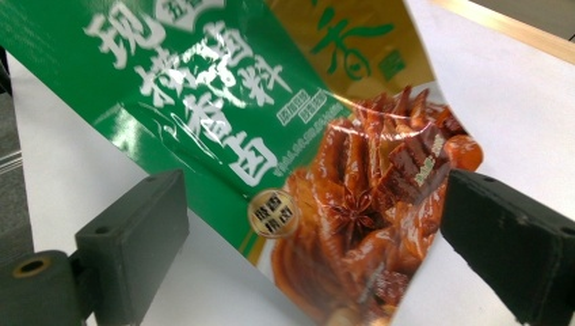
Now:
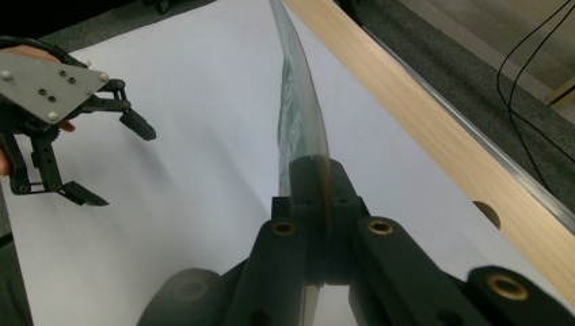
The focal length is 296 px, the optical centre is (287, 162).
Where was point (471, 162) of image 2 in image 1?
out of view
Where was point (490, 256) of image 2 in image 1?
out of view
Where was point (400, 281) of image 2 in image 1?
on the gripper
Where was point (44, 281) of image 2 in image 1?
[64, 227]
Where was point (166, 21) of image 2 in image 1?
out of view
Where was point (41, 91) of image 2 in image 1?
out of view
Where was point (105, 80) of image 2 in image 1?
out of view
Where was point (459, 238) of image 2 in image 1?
out of view
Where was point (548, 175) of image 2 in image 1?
out of view
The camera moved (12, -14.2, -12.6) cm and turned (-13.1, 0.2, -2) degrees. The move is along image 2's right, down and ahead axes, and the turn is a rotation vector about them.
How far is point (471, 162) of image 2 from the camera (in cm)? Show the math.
In image 1: out of view, so can't triangulate
Depth by eye ≈ 42.1 cm
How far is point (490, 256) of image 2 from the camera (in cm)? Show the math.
In image 1: out of view, so can't triangulate
Depth by eye ≈ 34.5 cm
